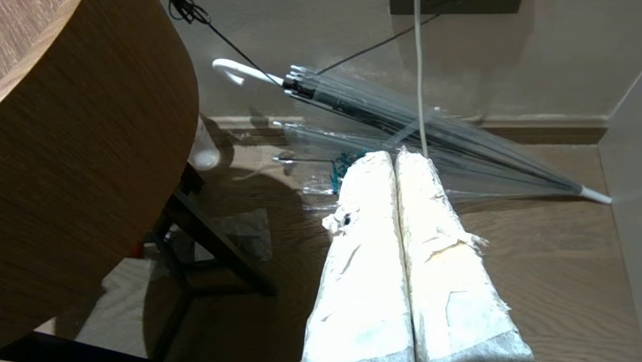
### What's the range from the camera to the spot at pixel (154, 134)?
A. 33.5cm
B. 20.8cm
A. 33.5cm

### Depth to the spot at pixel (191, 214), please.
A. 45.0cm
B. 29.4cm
A. 45.0cm

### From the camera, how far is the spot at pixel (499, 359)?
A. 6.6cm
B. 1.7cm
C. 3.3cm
A. 6.6cm

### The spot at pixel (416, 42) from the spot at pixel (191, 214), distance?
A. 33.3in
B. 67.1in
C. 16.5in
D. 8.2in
C. 16.5in

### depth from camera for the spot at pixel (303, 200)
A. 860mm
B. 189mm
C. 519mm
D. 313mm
A. 860mm

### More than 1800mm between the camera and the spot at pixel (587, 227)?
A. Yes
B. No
B. No

